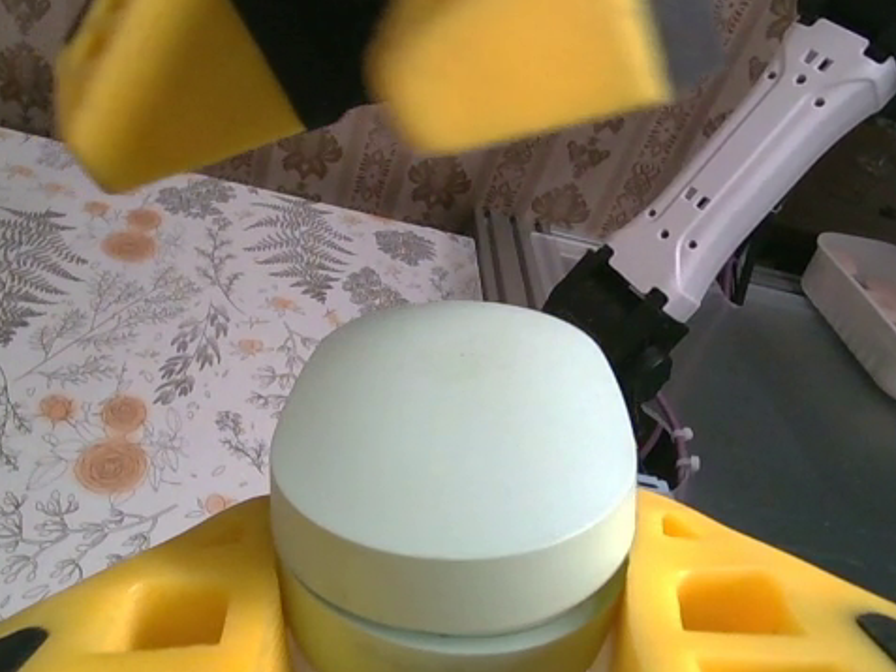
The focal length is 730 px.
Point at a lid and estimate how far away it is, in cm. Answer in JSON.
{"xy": [455, 449], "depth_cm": 7.1}
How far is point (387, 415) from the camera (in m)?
0.075
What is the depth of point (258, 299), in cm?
58.5
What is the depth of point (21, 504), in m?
0.394
